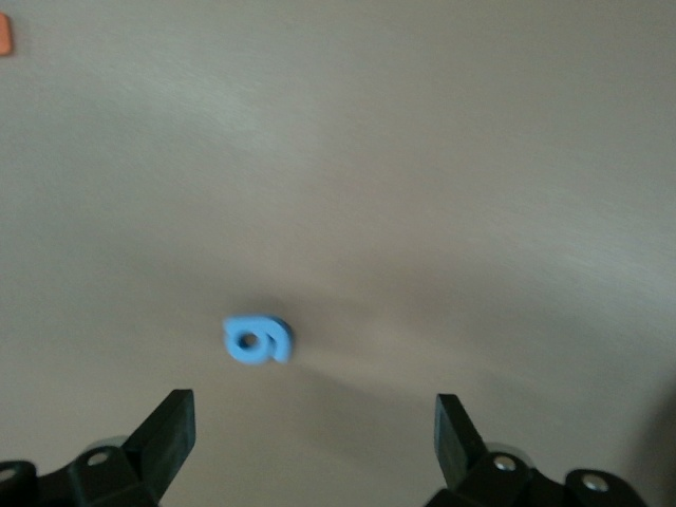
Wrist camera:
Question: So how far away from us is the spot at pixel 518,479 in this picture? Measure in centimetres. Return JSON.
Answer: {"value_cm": 9.8}

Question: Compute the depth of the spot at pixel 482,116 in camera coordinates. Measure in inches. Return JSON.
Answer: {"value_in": 7.8}

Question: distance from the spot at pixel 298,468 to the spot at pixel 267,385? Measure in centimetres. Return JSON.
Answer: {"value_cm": 5.2}

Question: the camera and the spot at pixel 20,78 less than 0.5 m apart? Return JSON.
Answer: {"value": true}

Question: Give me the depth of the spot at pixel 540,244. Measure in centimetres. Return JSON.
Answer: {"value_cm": 20.3}

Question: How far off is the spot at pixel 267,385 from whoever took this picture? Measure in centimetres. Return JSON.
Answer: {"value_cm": 22.4}

